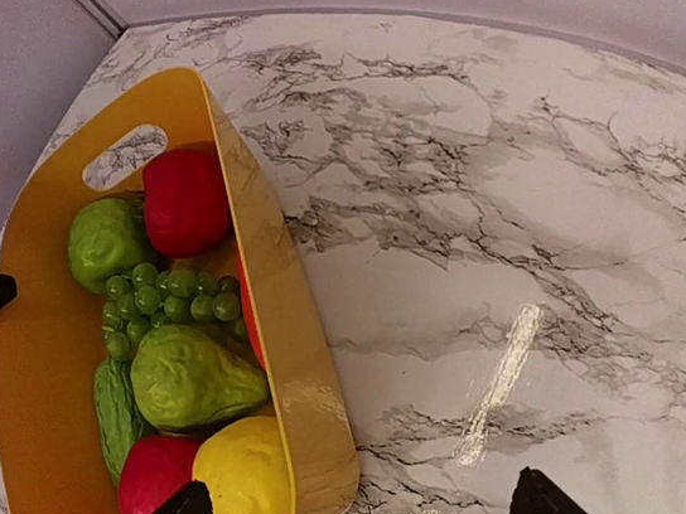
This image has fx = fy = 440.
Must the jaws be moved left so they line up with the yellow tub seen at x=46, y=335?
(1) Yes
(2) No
(1)

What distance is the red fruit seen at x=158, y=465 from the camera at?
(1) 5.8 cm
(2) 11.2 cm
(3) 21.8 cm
(3)

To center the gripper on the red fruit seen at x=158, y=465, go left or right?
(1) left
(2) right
(1)

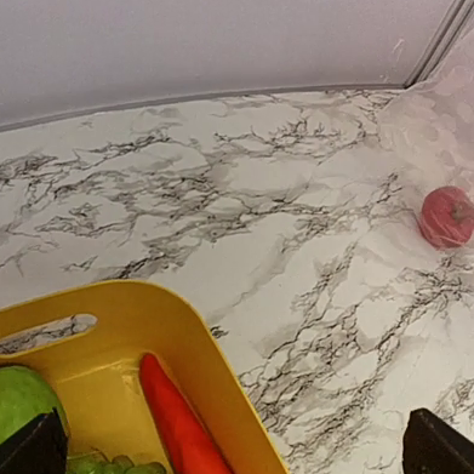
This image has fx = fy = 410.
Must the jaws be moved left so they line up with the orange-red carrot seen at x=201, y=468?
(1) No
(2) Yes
(2)

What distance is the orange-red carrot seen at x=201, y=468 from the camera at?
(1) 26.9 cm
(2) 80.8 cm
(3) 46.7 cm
(1)

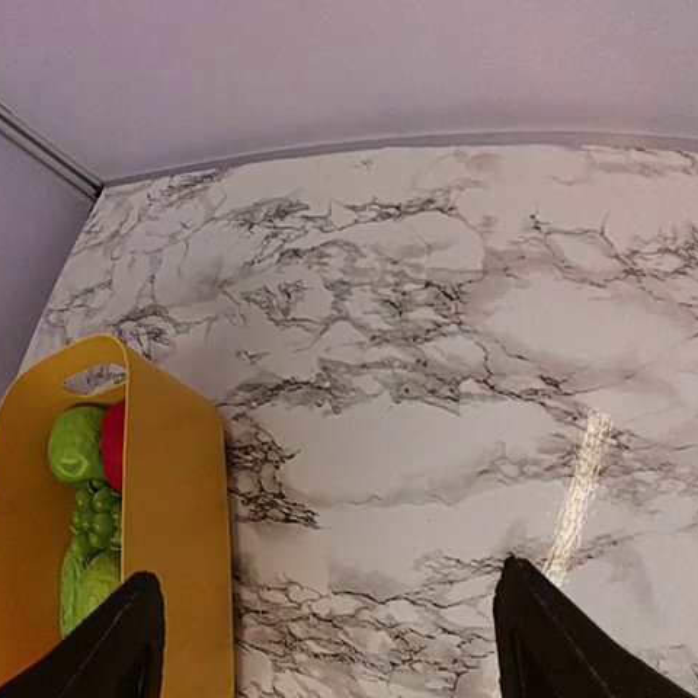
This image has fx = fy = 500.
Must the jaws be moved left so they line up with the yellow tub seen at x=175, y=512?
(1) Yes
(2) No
(1)

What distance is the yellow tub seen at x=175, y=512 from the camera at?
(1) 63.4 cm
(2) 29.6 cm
(2)

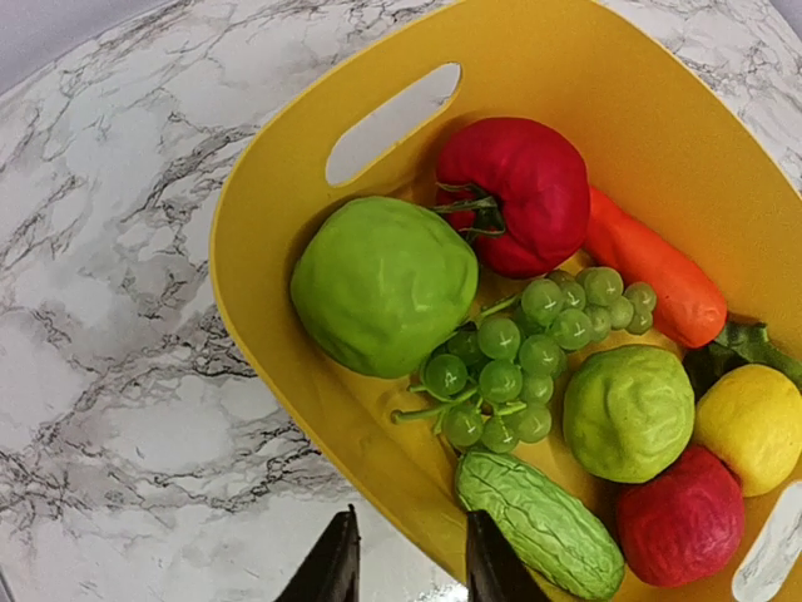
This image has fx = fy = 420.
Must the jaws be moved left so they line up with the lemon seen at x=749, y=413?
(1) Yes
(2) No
(2)

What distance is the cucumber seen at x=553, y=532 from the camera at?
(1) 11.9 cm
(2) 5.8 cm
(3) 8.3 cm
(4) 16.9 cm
(4)

